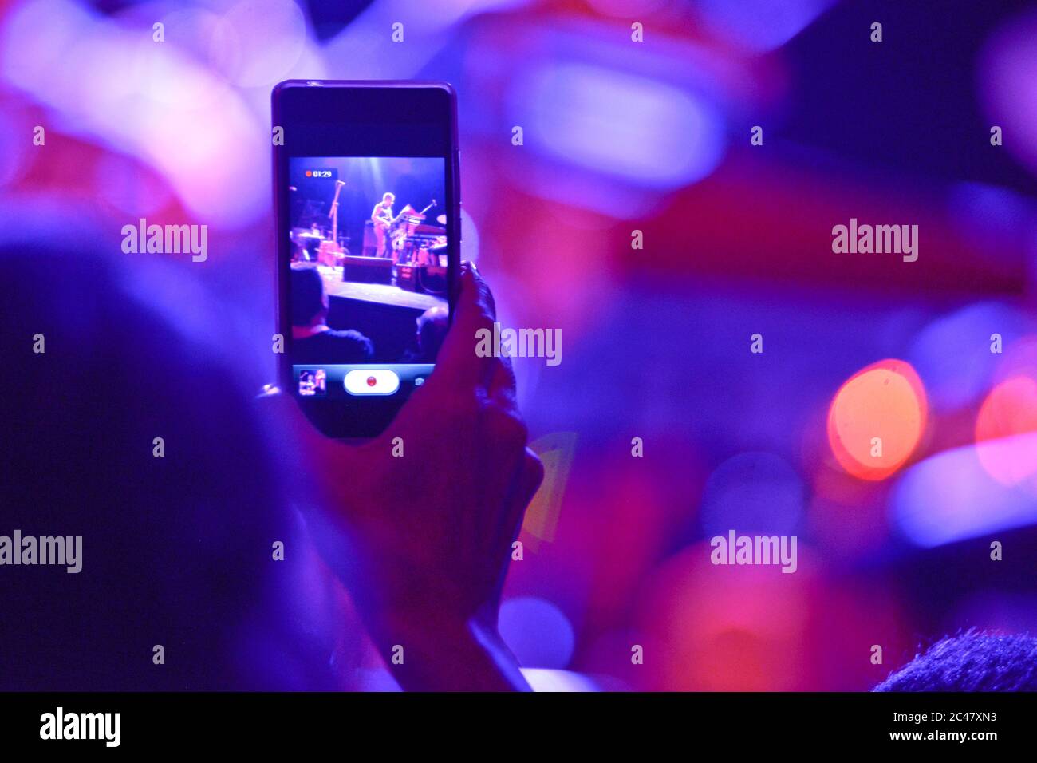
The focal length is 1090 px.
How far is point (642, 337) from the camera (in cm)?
44.8
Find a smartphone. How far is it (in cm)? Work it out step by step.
Position in the image: (364, 245)
Opposite edges: (355, 435), (370, 83)
Span in the image = √((370 - 355)² + (435 - 83)²) = 352 px
Actual span ≈ 13.9 cm
Distance from the camera = focal length × actual span / span in the image = 1090 × 13.9 / 352 = 43.0 cm
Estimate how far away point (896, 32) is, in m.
0.451
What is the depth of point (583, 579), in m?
0.449
